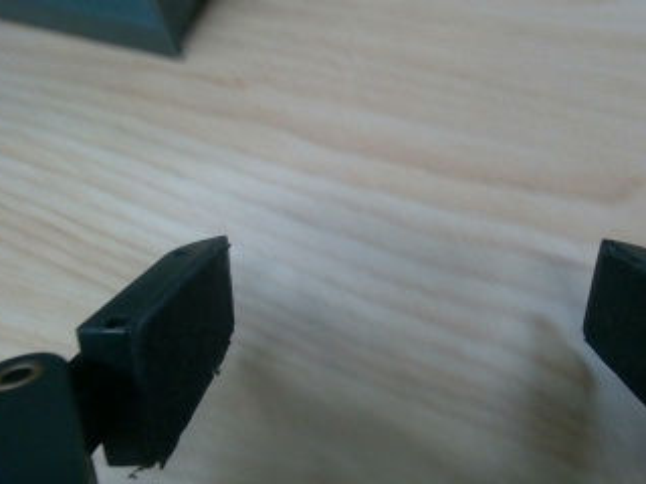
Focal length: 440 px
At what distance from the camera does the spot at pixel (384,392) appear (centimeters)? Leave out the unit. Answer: 10.1
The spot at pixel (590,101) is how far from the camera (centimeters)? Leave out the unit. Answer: 13.9
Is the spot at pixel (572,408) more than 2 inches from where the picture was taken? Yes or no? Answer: Yes
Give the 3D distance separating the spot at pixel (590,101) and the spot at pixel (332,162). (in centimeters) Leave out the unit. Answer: 9.0
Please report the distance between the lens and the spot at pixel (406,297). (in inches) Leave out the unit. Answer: 4.4
